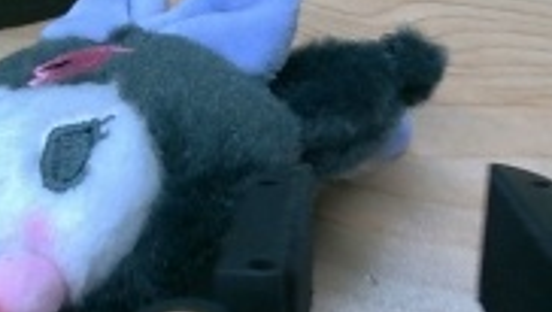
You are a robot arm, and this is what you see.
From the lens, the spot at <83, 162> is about 9.6 cm away.
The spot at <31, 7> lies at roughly 18.8 cm from the camera.
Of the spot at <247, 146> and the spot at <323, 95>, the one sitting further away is the spot at <323, 95>.
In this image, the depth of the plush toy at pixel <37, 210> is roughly 9.4 cm.
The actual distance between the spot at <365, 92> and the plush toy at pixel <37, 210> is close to 5.9 cm.
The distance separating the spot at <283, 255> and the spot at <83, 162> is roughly 3.8 cm.
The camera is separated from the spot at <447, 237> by 13.8 cm.
